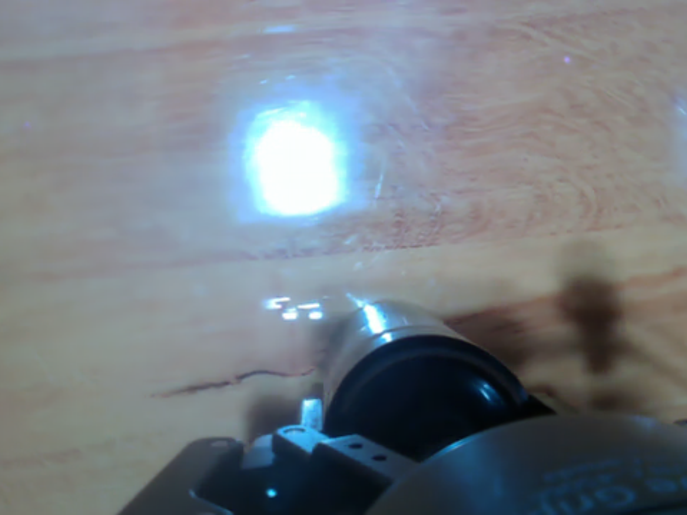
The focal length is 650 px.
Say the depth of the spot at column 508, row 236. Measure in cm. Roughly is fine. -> 31 centimeters
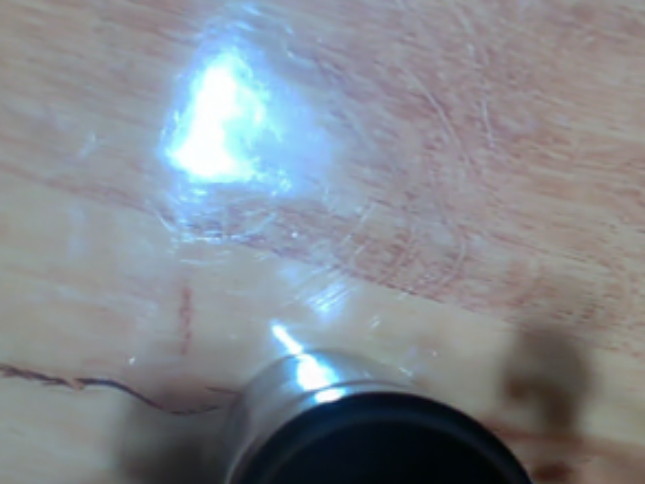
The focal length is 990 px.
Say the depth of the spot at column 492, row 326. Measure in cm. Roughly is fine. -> 31 centimeters
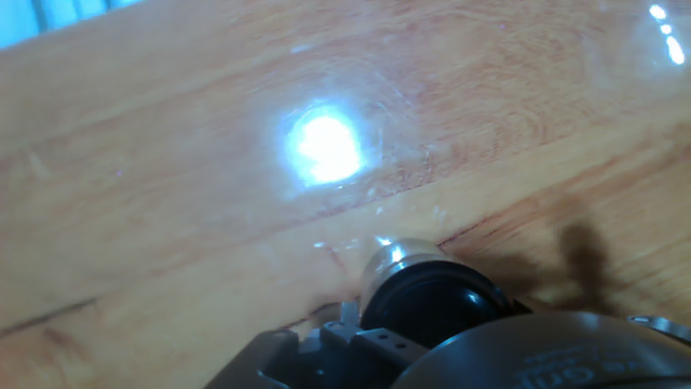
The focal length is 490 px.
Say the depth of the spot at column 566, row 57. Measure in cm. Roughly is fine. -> 31 centimeters
